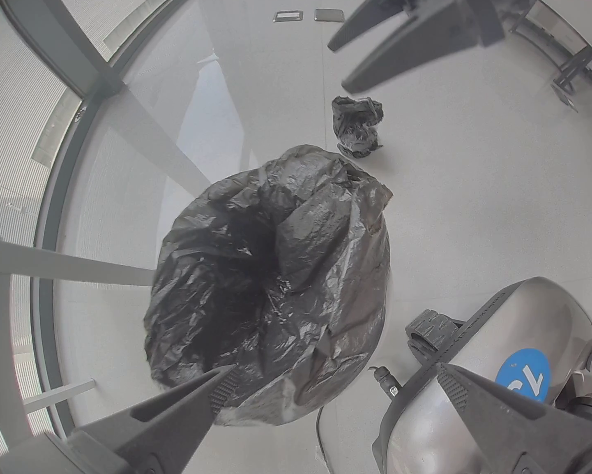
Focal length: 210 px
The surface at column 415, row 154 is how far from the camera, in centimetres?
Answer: 46.4 cm from the camera.
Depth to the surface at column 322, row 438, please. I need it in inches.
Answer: About 12.9 in.
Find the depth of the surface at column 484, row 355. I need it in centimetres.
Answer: 14.8 cm.
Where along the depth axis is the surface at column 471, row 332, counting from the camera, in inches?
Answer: 7.1 in.
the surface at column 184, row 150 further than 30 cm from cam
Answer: yep
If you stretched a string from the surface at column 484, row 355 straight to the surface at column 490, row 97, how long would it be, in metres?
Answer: ~0.905 m
